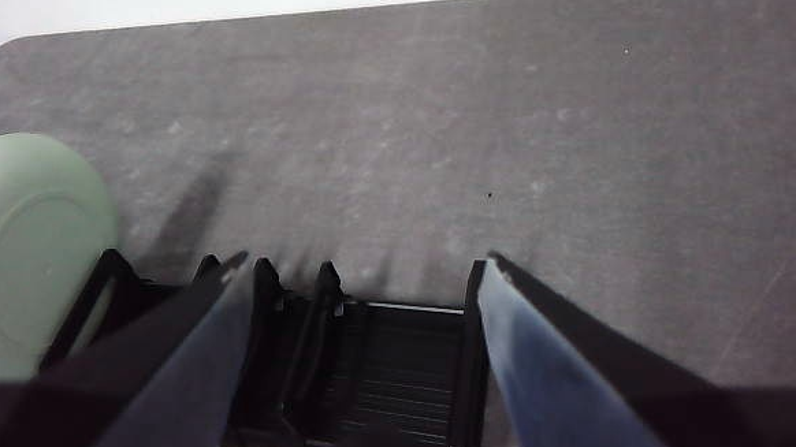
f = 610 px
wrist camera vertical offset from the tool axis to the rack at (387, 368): Down by 9.2in.
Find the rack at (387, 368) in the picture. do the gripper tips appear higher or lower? Higher.
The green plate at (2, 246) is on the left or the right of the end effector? Left.
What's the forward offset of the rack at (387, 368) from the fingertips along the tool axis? Approx. 9.3in.
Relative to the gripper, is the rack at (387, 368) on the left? No.
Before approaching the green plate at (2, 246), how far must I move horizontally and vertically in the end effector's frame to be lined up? Left by 9.0in and down by 4.9in.
